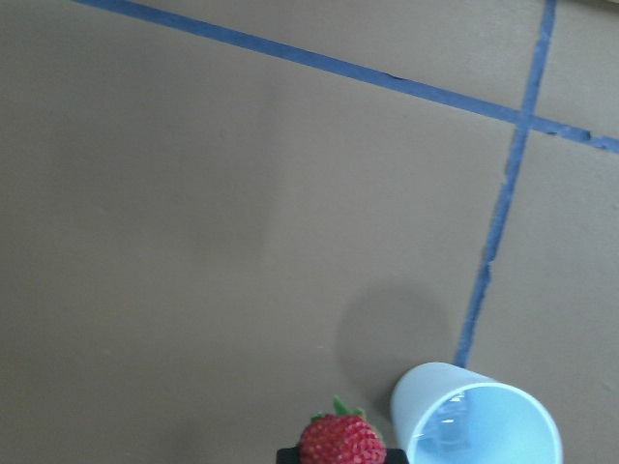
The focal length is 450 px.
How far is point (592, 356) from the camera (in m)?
0.315
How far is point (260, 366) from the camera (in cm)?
30.2
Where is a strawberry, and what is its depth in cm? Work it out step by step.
Position in the image: (336, 439)
Edges: (305, 430), (374, 430)
Span in the image = 374 - 305 = 69 px
Real span ~ 2.4 cm
Depth = focal length * real span / span in the image = 450 * 2.4 / 69 = 15.7 cm
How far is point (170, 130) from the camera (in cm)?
30.3
